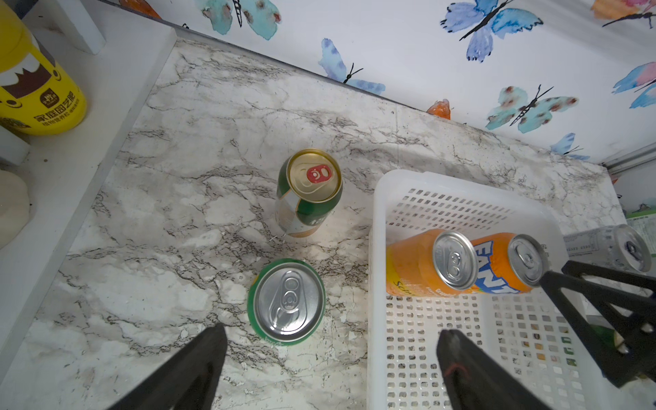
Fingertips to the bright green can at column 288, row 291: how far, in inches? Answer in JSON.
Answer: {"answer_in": 3.6}
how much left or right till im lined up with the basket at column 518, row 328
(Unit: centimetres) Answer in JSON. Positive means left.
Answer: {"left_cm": -24.7}
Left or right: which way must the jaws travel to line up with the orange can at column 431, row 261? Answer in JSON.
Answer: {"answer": "right"}
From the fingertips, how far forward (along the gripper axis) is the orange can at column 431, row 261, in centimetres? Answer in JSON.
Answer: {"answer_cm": 10.8}
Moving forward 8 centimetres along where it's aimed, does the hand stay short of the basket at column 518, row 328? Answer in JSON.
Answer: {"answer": true}
